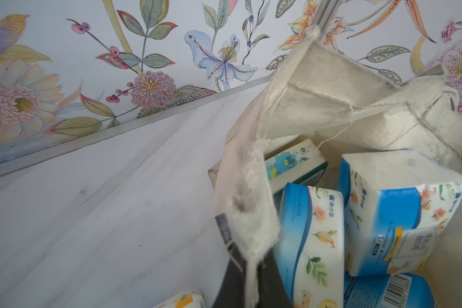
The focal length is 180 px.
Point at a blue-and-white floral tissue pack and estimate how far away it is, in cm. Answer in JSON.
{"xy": [402, 192], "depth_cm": 17.7}
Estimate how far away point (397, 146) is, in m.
0.209
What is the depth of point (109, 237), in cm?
25.8
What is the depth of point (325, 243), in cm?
16.7
